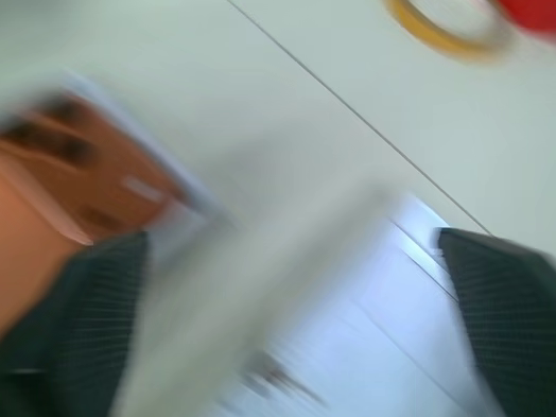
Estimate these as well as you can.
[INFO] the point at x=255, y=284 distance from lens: 184 mm.
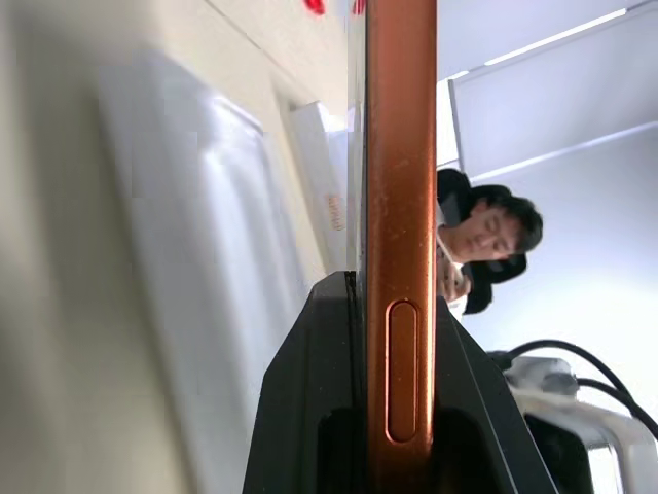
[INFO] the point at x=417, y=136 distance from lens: 59 mm.
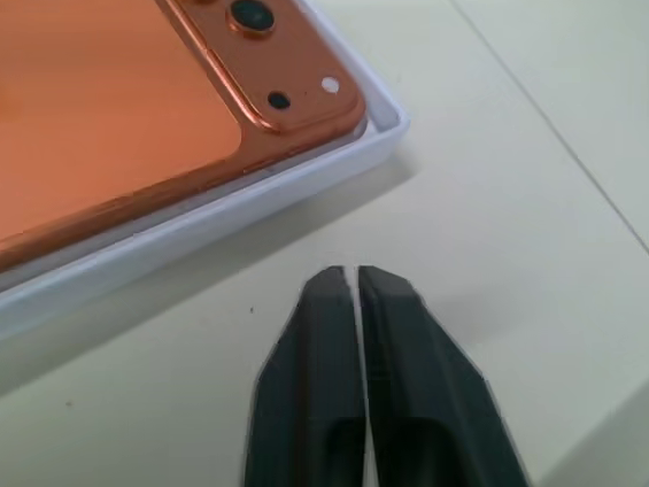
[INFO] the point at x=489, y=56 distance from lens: 233 mm.
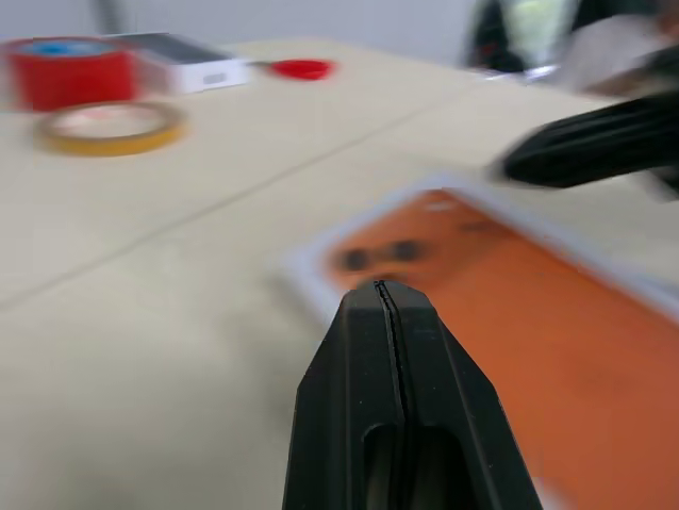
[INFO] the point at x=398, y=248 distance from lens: 170 mm.
